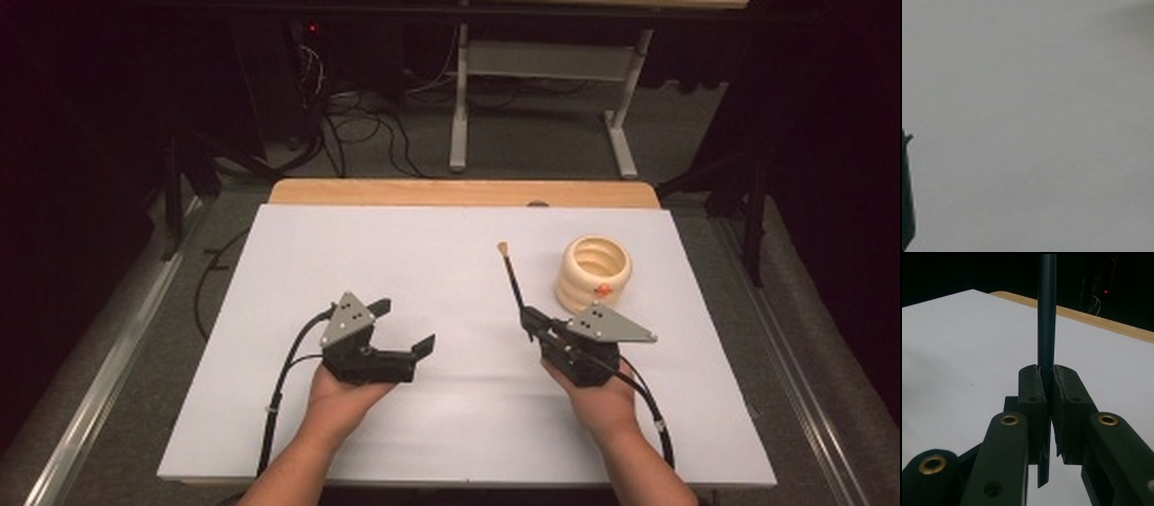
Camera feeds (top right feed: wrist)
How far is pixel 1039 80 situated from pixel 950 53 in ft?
0.209

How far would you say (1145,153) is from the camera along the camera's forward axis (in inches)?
10.32

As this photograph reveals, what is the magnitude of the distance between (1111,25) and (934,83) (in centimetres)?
15.4

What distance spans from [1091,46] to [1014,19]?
6.6 cm

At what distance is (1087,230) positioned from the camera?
218mm

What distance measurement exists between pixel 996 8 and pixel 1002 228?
22.2cm

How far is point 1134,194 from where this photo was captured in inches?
9.34

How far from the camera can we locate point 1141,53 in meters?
0.350

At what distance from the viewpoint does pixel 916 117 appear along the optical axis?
277 millimetres

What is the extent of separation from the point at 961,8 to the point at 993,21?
32 millimetres

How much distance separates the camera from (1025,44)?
349mm

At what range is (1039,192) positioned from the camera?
0.775ft

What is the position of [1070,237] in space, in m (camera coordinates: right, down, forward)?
(0.019, 0.049, 0.215)

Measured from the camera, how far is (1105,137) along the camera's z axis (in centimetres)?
27.1

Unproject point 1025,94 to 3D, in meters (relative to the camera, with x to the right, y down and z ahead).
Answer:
(0.000, -0.019, 0.300)

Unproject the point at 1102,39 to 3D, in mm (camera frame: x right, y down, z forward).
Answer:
(56, -64, 363)

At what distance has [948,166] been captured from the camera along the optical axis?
0.247 metres

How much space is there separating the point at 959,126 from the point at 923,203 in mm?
58
